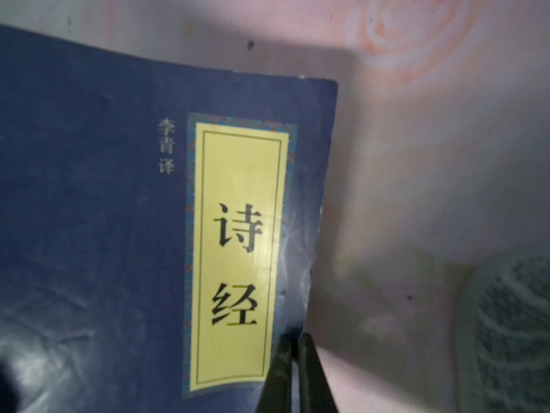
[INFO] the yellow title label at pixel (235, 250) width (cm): 3
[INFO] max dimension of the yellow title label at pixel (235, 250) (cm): 8
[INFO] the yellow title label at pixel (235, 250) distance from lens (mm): 78
